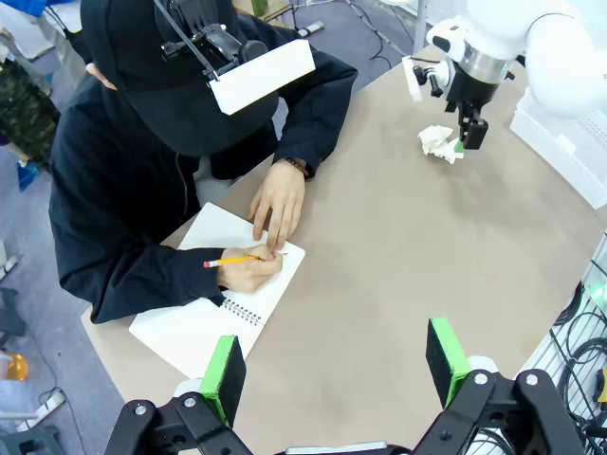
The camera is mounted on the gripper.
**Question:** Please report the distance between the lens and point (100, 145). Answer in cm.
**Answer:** 49.1

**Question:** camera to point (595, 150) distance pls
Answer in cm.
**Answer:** 57.1

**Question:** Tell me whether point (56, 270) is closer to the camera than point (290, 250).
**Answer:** No

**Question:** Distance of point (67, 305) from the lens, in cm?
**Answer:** 146.4

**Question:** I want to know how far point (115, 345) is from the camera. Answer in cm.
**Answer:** 54.1

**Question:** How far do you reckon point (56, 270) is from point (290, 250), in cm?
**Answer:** 165.2

